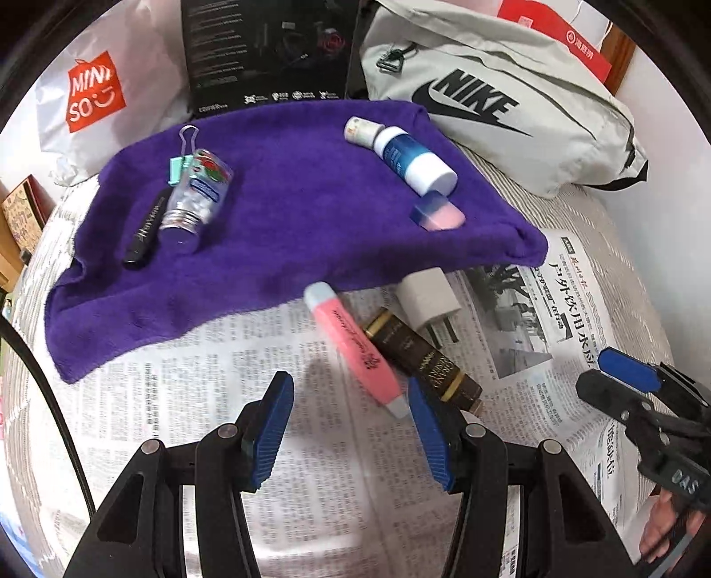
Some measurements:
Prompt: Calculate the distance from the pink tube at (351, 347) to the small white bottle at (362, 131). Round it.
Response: 8 inches

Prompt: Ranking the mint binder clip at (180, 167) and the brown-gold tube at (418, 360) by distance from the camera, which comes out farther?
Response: The mint binder clip

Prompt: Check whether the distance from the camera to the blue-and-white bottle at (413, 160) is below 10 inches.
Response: Yes

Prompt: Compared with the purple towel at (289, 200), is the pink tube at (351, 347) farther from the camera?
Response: No

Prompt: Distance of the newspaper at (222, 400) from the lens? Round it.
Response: 5 inches

